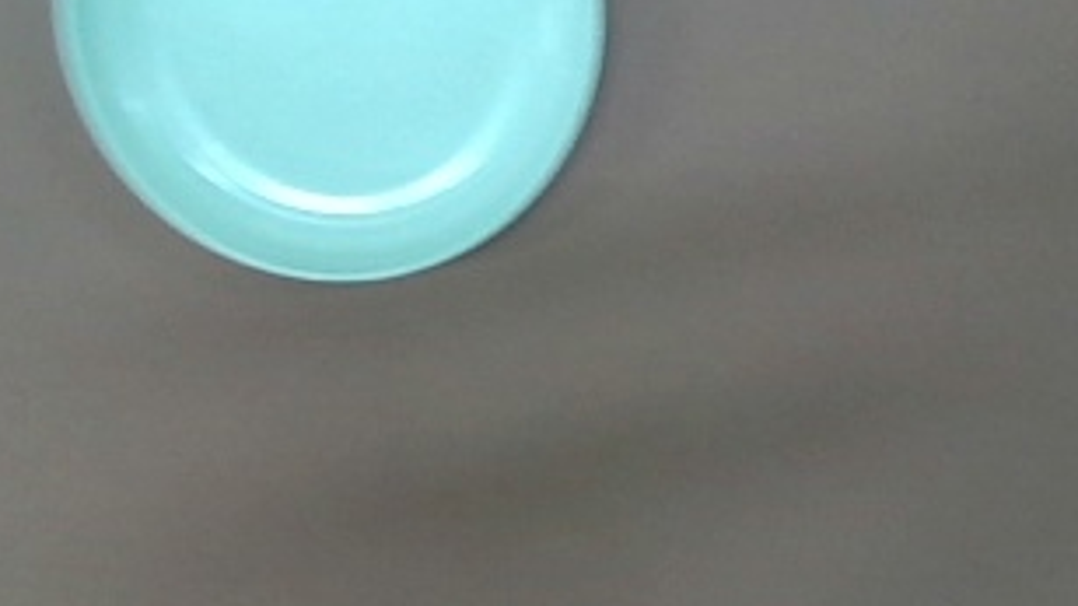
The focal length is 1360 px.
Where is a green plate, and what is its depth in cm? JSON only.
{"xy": [334, 5], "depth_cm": 51.0}
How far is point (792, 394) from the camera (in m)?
0.569
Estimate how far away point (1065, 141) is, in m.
0.536
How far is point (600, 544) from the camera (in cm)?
59.0
